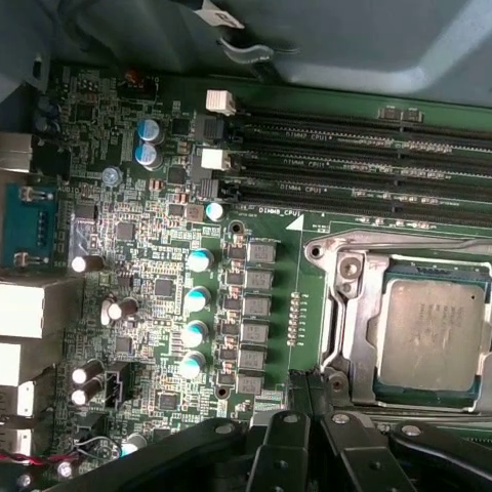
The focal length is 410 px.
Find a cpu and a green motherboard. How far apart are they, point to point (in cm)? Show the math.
Cpu: pixel (432, 332), depth ≈ 15.8 cm
Green motherboard: pixel (156, 247), depth ≈ 16.2 cm
Offset in the image plane ≈ 11.4 cm
Depth offset = 16.2 - 15.8 = 0.4 cm
Straight-line distance = √(offset in the image plane² + depth offset²) = √(11.4² + 0.4²) = 11.4 cm
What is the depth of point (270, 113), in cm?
15.6
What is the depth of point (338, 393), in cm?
15.9
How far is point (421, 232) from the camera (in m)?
0.162
